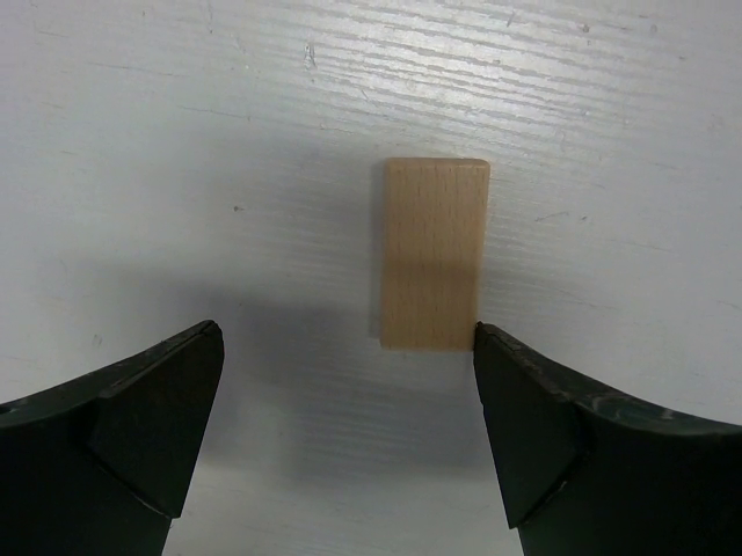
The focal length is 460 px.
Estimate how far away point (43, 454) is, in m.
0.068
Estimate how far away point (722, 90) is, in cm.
13.0
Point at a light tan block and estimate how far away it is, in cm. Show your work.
Position in the image: (435, 256)
Opposite edges: (430, 349), (437, 158)
Apparent size = sqrt((437 - 430)^2 + (349 - 158)^2) = 191 px
Physical size ≈ 5.8 cm
Depth = focal length * physical size / apparent size = 460 * 5.8 / 191 = 14.0 cm
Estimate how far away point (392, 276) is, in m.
0.137
